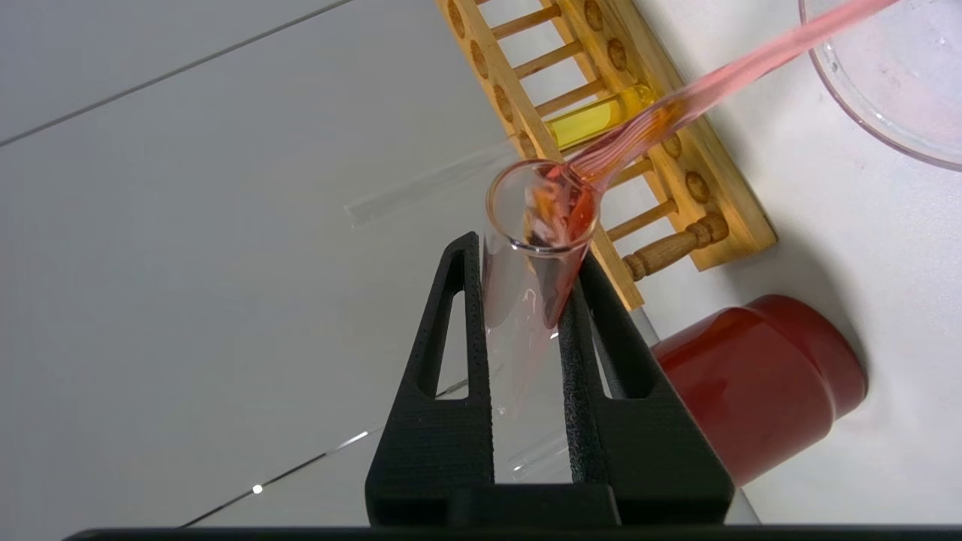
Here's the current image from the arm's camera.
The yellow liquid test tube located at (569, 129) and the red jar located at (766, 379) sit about 15.6 centimetres from each other.
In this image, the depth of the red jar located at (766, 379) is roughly 22.5 centimetres.
